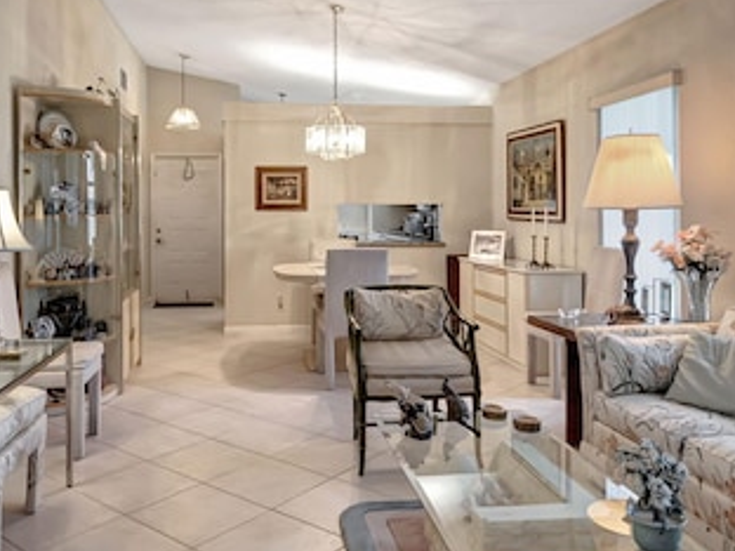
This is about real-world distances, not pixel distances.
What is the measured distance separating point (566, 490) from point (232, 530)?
129 cm

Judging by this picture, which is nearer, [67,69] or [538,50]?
[67,69]

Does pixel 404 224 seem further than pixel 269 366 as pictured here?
Yes

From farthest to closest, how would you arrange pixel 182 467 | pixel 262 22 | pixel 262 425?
1. pixel 262 22
2. pixel 262 425
3. pixel 182 467

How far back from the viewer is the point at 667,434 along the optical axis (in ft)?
8.95

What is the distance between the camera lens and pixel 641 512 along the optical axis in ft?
6.08

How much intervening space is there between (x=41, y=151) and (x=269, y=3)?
80.3 inches

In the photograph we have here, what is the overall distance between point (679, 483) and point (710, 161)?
8.29 ft

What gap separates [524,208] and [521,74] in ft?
4.09

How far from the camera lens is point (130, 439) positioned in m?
3.62

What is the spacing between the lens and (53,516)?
270 cm

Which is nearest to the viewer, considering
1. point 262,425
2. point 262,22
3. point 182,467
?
point 182,467

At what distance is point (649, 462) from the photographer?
1.91m

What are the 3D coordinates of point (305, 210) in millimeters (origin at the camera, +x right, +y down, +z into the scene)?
(-697, -704, 6858)

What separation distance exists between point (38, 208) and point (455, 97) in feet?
16.9

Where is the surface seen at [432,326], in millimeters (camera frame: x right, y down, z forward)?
(360, 289, 4014)

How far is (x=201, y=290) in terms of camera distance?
29.0 feet

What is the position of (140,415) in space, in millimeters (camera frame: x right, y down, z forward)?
(-1447, 872, 4033)

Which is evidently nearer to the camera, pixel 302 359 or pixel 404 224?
pixel 302 359

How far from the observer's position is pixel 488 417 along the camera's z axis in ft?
9.42

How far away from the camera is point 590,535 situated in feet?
6.52

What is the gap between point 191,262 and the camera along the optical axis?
8.77 m

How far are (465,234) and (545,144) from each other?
1.59 m
